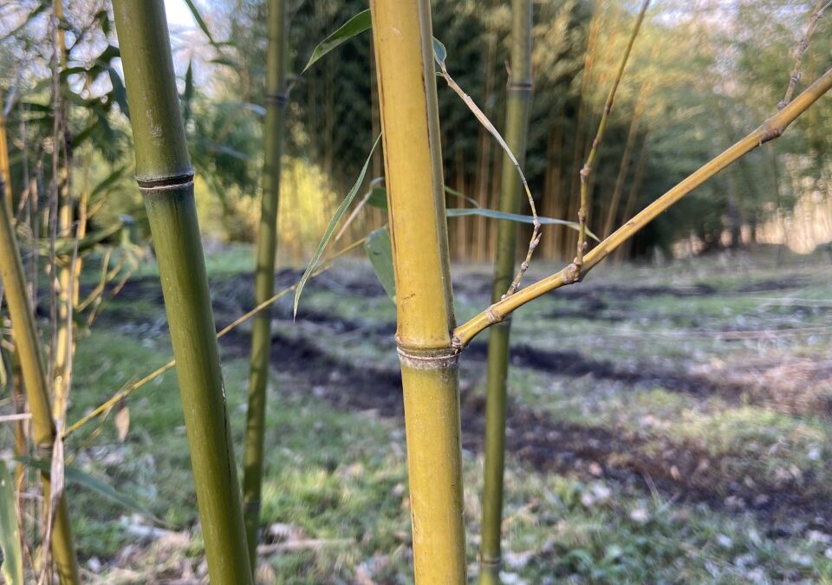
The green bamboo leaf at (332,226) sits 573 mm from the camera.
Of the twig at (219,334) and the bamboo node ring at (428,360), nearest the camera position is the bamboo node ring.
From the green bamboo leaf at (332,226) to the bamboo node ring at (428,360) it is 115 mm.
The camera is separated from the spot at (409,318) by 536 mm.
Of the spot at (519,104) and the spot at (393,107), the one farther from the camera is the spot at (519,104).
The spot at (207,349) appears at a camera distance of 621 mm.
The Euclidean distance from the spot at (207,349) to the twig at (219,334) measures 140 mm.
